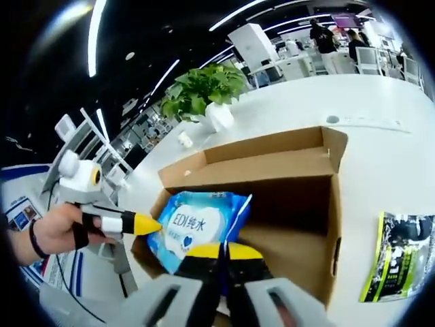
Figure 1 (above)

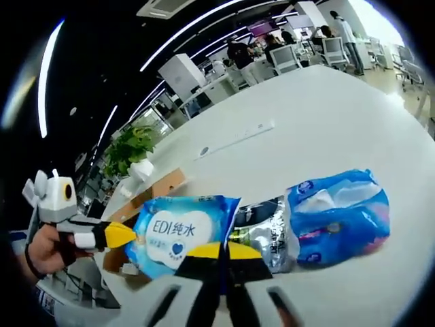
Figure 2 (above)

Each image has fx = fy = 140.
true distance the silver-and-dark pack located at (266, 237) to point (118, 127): 723.2 centimetres
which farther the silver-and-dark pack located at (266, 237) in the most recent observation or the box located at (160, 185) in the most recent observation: the box
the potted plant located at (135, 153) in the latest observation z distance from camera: 61.4 centimetres
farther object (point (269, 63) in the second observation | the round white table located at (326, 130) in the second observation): point (269, 63) in the second observation
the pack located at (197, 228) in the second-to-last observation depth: 14.1 centimetres
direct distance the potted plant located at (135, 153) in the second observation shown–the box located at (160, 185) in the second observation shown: 45.8 centimetres
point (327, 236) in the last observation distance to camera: 10.9 centimetres
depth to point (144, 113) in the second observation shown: 518.8 centimetres
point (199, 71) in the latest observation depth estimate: 450.2 centimetres
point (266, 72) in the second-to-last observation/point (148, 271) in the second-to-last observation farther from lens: point (266, 72) in the second-to-last observation
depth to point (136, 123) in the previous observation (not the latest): 484.0 centimetres
